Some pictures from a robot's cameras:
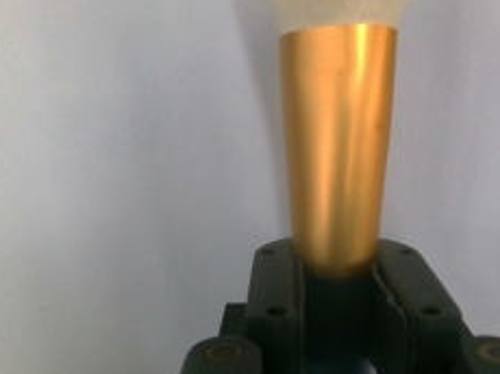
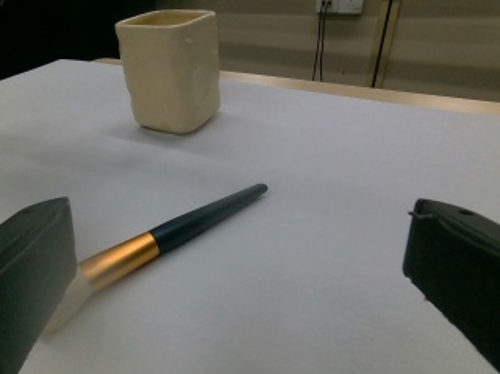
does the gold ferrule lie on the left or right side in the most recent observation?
left
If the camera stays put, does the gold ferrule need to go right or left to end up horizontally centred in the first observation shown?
left
